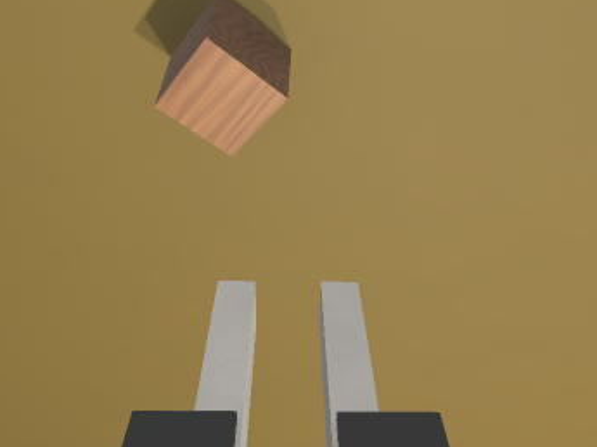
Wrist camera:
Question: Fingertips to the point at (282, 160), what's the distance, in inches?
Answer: about 5.8 inches

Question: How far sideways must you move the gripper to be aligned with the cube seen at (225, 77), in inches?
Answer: 0.9 inches to the left

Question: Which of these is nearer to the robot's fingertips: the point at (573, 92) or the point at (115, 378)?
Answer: the point at (573, 92)

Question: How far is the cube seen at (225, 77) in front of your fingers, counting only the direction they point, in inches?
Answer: about 3.6 inches

